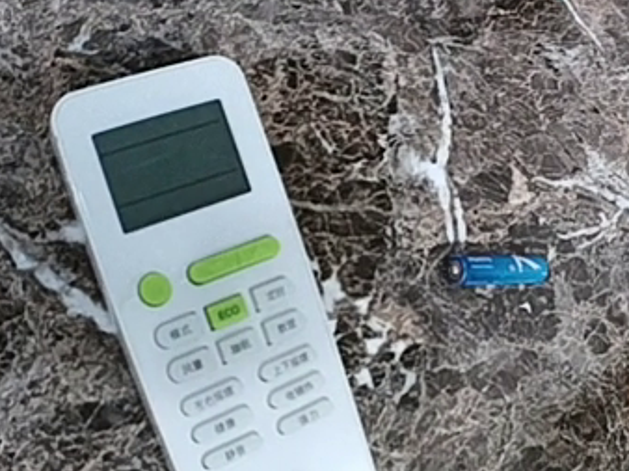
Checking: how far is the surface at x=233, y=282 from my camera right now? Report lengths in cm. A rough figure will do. The surface at x=233, y=282 sits about 17 cm away.
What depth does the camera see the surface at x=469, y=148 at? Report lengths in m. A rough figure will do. The depth is 0.23 m.
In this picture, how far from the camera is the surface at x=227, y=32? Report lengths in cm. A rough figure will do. Roughly 19 cm.
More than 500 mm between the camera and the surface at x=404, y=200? no
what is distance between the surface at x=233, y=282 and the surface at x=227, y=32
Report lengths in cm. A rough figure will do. Estimated: 8 cm.
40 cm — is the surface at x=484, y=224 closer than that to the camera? yes
